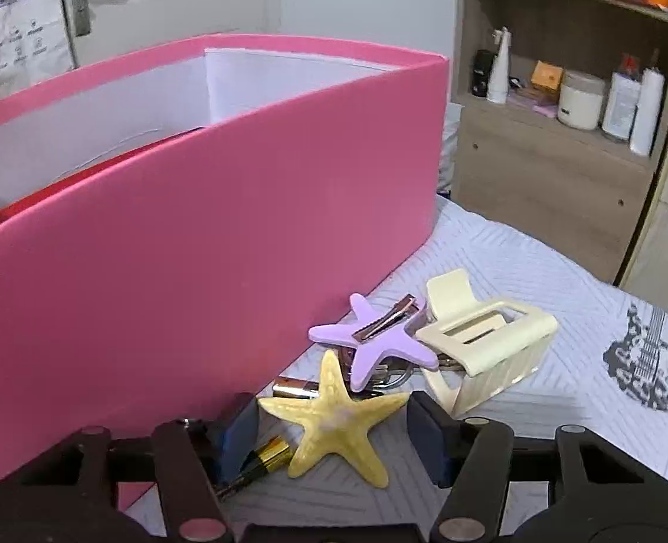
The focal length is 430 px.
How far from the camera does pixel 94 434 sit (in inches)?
3.19

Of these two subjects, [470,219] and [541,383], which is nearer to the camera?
[541,383]

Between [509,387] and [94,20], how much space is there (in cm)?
133.3

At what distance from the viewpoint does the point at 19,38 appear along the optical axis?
81.6 cm

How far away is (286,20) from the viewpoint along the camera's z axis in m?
1.508

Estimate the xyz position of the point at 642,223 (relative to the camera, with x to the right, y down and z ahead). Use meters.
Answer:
(0.637, -0.111, 0.745)

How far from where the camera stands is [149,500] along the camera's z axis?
121 millimetres

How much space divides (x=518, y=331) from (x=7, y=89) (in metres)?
1.277

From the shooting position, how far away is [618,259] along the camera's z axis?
81.6cm

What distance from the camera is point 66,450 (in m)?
0.073

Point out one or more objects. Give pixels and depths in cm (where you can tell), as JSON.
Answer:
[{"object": "gold battery", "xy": [269, 453], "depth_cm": 14.4}, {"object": "purple starfish clip", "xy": [372, 345], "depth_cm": 17.1}, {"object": "yellow starfish clip", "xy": [334, 418], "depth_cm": 15.3}, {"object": "white patterned cloth", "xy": [599, 427]}]

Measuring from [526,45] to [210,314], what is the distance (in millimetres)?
1187

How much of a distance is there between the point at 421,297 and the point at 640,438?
0.428 ft

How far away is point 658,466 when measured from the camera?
137mm

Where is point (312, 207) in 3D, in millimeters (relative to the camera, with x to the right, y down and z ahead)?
(-7, -22, 154)

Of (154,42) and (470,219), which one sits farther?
(154,42)

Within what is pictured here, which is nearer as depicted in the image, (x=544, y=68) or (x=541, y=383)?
(x=541, y=383)

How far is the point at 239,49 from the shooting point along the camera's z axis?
0.286 meters
